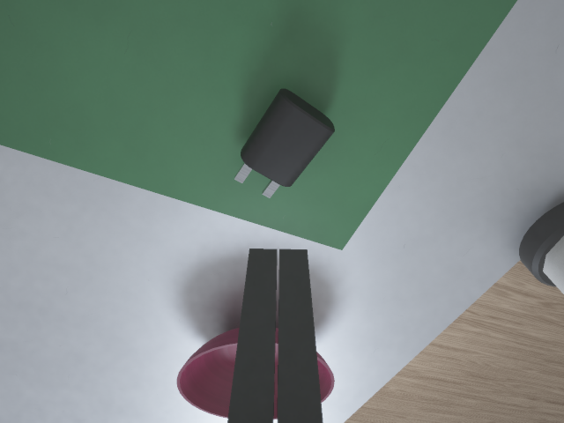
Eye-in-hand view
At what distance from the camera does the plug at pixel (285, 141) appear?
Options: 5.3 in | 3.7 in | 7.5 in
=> 7.5 in
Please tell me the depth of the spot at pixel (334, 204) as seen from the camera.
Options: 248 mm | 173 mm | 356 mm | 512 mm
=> 248 mm
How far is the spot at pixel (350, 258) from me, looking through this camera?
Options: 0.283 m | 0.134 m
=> 0.283 m
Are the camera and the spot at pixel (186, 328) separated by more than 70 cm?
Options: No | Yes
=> No
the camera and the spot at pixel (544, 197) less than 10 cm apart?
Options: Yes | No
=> No
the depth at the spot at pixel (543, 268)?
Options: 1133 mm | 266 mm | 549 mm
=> 266 mm
